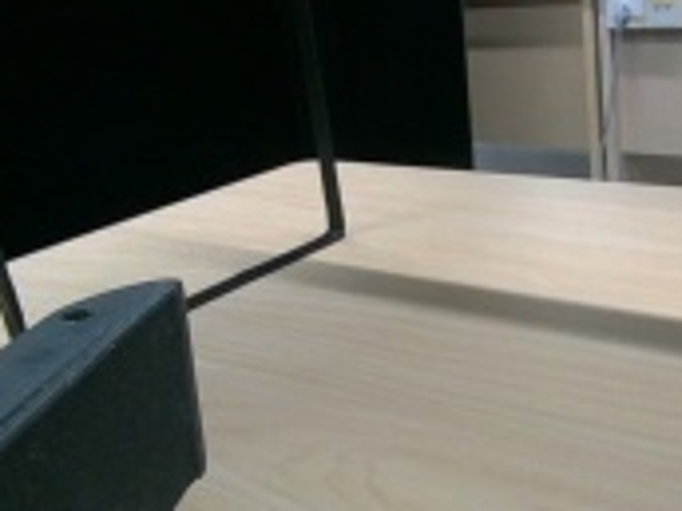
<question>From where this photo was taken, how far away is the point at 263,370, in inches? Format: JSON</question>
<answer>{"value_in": 18.8}</answer>
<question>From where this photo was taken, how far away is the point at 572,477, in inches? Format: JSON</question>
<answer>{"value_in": 13.3}</answer>
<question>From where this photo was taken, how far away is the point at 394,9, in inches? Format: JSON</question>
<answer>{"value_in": 61.0}</answer>
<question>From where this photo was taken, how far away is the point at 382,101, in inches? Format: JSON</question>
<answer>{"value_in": 61.9}</answer>
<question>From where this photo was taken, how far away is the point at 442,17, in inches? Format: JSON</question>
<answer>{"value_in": 63.9}</answer>
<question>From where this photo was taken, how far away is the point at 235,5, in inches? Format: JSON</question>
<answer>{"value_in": 53.4}</answer>
